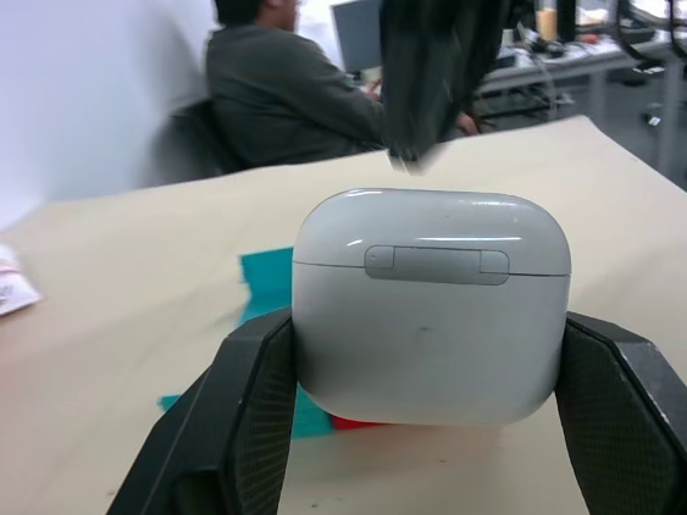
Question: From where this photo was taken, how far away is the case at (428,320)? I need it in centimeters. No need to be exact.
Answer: 9 centimeters from the camera.

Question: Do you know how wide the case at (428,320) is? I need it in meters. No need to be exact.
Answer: Best guess: 0.05 meters.

